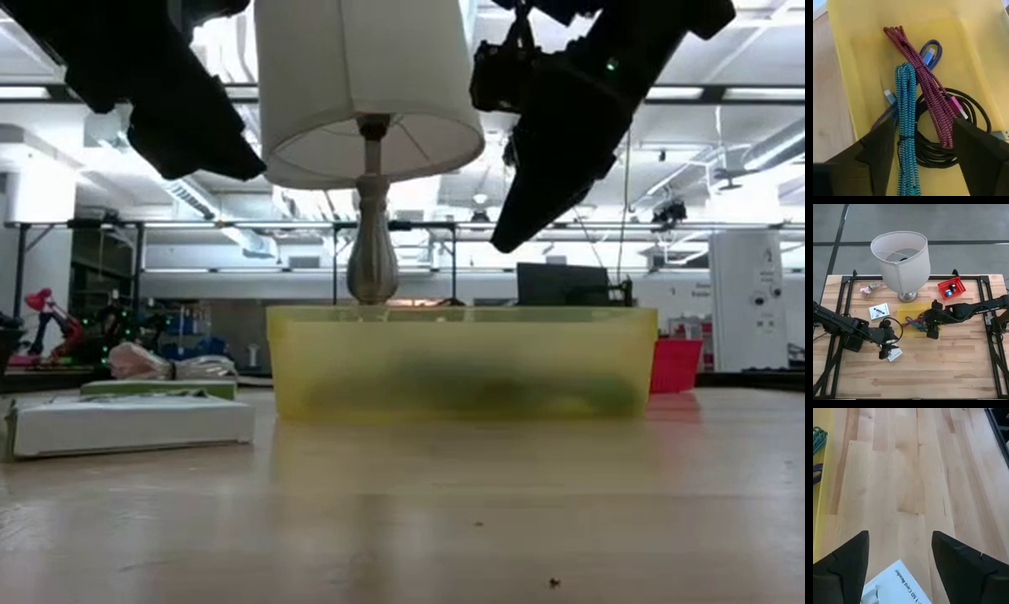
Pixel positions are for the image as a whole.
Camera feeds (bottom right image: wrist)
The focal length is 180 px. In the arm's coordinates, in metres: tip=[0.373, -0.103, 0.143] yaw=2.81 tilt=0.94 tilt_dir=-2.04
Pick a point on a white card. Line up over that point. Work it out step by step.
White card: pixel (894, 585)
Spot straight below the gripper: (872, 582)
Gap right in the image ≈ 0.028 m
Gap up in the image ≈ -0.003 m
Image right, in the arm's axes = (cos(yaw), sin(yaw)) = (cos(2.81), sin(2.81)) = (-0.946, 0.326)
Image up, in the arm's axes = (-sin(yaw), cos(yaw)) = (-0.326, -0.946)
Move = gap right * image right + gap up * image up = 0.028 * (-0.946, 0.326) + (-0.003) * (-0.326, -0.946) = (-0.026, 0.012) m
Target = tip + move = (0.373, -0.103) + (-0.026, 0.012) = (0.347, -0.091) m
Length of the move = sqrt((-0.026)^2 + 0.012^2) = 0.029 m
Already lined up (within 0.02 m)? 0.029 >= 0.02, so no
